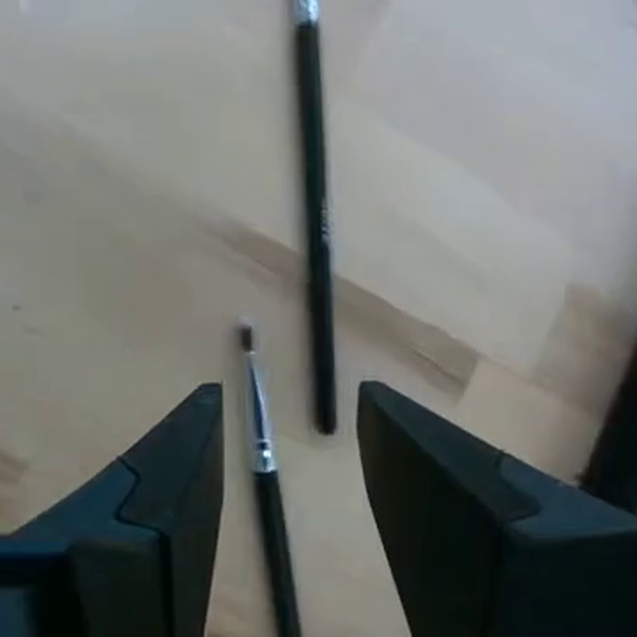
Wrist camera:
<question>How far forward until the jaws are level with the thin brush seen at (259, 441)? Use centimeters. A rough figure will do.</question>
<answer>3 centimeters.</answer>
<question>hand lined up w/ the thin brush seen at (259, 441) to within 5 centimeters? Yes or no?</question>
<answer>Yes.</answer>
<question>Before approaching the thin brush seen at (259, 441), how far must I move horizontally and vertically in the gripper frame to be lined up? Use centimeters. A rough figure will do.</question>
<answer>Left by 1 centimeter, down by 3 centimeters.</answer>
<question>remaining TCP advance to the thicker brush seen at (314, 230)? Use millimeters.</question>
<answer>53 millimeters.</answer>
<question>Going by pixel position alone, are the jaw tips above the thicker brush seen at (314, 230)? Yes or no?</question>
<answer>No.</answer>
